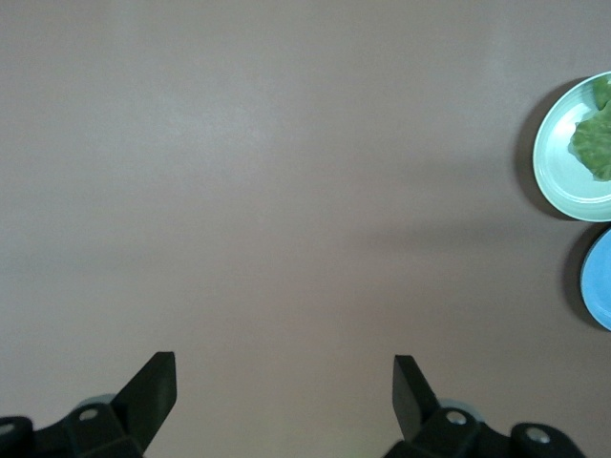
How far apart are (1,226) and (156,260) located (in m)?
0.262

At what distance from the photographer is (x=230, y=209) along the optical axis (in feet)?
1.863

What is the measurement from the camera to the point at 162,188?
0.568 metres

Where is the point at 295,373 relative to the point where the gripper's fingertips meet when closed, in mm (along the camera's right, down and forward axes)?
(-12, 175, 460)

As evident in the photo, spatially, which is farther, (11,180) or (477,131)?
(11,180)

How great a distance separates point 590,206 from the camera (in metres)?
0.517

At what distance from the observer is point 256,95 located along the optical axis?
52.8cm

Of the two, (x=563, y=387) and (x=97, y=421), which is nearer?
(x=97, y=421)

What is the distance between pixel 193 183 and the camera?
1.847ft

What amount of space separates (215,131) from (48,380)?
545 mm

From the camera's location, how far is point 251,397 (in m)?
0.641

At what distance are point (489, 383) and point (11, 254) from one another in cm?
81.9

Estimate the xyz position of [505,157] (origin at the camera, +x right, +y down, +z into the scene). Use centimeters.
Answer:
(28.1, -10.7, 52.4)

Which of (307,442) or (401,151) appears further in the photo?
(307,442)

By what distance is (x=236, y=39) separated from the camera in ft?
1.685

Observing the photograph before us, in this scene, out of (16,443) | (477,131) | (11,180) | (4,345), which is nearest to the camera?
(16,443)

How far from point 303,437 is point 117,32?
711 mm

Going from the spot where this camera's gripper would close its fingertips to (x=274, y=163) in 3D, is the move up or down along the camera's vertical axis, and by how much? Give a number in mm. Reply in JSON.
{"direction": "up", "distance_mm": 165}

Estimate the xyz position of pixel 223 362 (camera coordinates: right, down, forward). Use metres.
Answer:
(-0.144, 0.220, 0.629)

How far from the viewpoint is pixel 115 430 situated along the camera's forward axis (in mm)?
98

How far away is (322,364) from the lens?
617mm

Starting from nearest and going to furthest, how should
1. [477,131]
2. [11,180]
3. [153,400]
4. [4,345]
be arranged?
[153,400] → [477,131] → [11,180] → [4,345]

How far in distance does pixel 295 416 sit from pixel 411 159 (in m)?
0.473

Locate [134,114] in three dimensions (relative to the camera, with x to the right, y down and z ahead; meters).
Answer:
(-0.259, -0.177, 0.545)

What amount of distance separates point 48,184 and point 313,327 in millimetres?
479

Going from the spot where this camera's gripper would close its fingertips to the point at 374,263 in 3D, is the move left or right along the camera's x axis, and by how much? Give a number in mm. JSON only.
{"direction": "right", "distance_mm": 112}

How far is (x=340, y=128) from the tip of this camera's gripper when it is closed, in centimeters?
42.7
